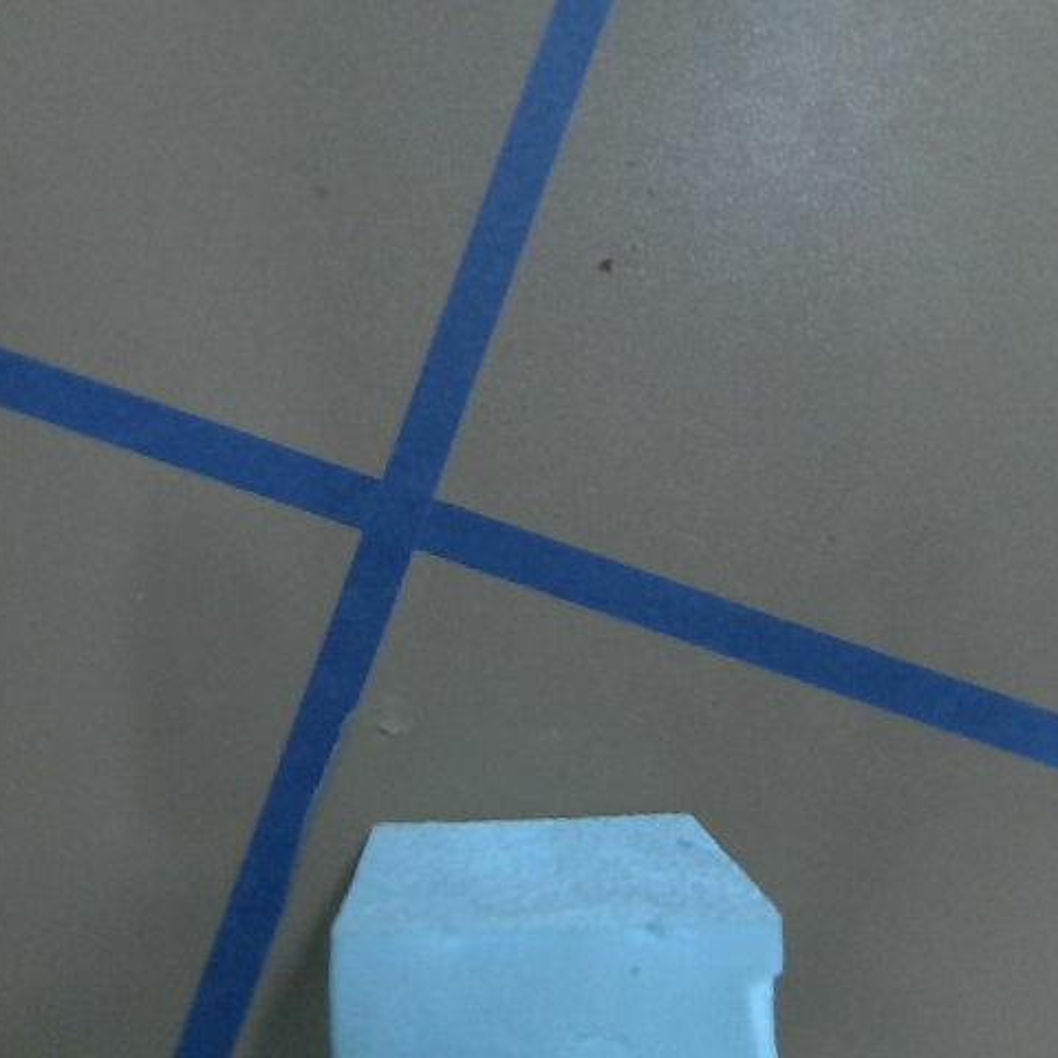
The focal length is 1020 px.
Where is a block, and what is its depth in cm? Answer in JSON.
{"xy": [609, 935], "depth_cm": 13.2}
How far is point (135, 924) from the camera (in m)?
0.184
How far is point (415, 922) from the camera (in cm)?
13.2
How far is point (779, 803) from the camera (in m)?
0.192
